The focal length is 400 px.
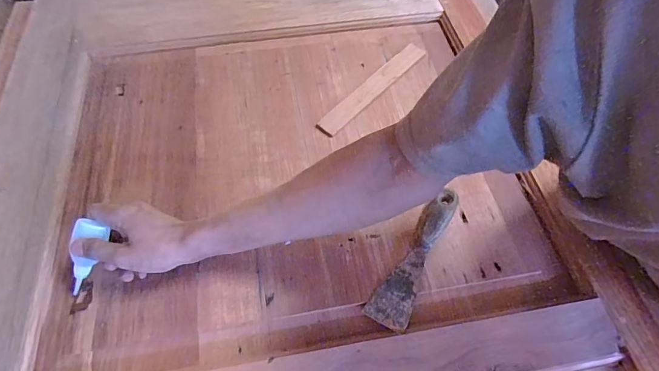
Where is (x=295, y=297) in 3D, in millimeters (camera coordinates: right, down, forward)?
(-38, 126, 443)

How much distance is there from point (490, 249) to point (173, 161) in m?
0.423

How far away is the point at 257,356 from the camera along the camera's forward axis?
1.339 feet

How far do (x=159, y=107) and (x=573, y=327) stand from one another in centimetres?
59.9

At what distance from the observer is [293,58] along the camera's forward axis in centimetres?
64.9

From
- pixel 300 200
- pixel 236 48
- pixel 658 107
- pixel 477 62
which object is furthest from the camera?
pixel 236 48

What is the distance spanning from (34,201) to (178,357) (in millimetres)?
282

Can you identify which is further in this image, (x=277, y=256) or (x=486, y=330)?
(x=277, y=256)

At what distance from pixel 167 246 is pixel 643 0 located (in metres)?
0.413

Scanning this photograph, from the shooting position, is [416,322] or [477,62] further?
[416,322]

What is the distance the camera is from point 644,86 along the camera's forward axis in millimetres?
230

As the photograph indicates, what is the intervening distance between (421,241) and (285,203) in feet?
0.566

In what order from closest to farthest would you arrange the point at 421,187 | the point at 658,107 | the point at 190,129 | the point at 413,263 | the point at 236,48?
1. the point at 658,107
2. the point at 421,187
3. the point at 413,263
4. the point at 190,129
5. the point at 236,48

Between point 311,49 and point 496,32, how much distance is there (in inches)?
16.78

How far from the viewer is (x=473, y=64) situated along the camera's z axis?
291 mm

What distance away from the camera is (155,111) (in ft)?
1.905

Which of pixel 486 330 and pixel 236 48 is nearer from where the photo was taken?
pixel 486 330

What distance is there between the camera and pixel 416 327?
1.381 ft

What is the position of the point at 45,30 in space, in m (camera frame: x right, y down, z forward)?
(-0.471, -0.256, 0.646)

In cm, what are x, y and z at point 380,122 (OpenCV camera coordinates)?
(7.4, -9.2, 57.8)

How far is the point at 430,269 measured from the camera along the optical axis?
46.2cm

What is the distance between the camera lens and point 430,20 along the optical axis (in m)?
0.711

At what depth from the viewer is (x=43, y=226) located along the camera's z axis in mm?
483
